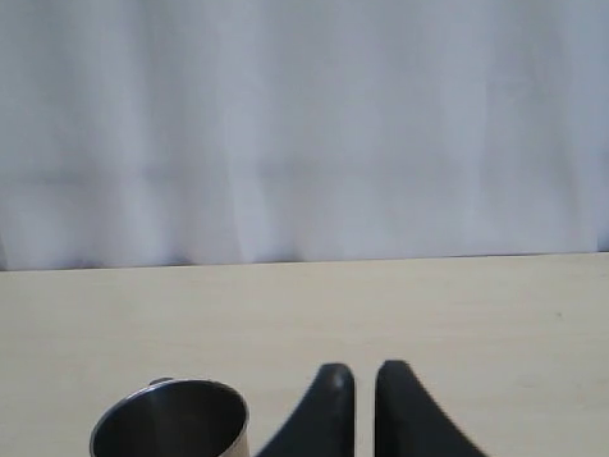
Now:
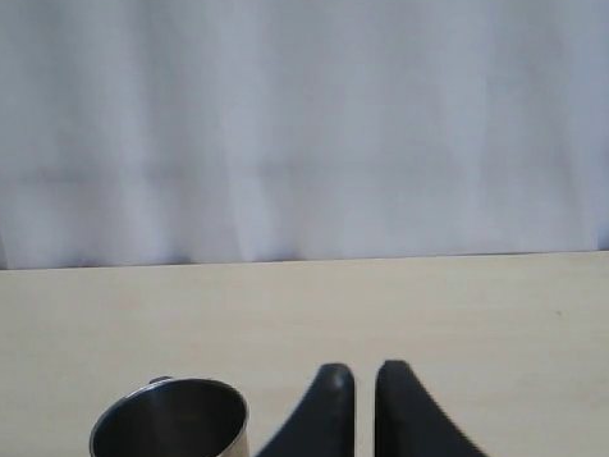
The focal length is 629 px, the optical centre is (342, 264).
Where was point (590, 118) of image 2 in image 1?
[590, 120]
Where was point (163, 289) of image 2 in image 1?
[162, 291]
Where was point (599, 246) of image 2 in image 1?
[599, 247]
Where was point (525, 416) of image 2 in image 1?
[525, 418]
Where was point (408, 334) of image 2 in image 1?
[408, 336]
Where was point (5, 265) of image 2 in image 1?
[5, 266]
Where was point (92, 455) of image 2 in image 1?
[92, 456]
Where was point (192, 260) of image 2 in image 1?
[192, 261]
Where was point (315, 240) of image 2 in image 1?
[315, 241]
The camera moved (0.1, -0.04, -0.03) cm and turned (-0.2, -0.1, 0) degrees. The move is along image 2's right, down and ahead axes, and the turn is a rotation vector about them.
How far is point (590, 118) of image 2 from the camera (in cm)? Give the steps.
Match in image 1: (590, 120)
Lens distortion: small
Without the rotation = (590, 120) rotated by (0.2, 0.1, 0) degrees = (591, 118)
Shift in x = 591 - 590 = 1 px, too small to triangulate
Estimated depth ≈ 68.1 cm
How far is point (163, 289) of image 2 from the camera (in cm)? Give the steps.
Match in image 1: (162, 291)
Lens distortion: small
Without the rotation = (162, 291) rotated by (0.2, 0.1, 0) degrees = (163, 289)
Shift in x = 163 - 163 = 0 px, too small to triangulate
Estimated depth ≈ 69.5 cm
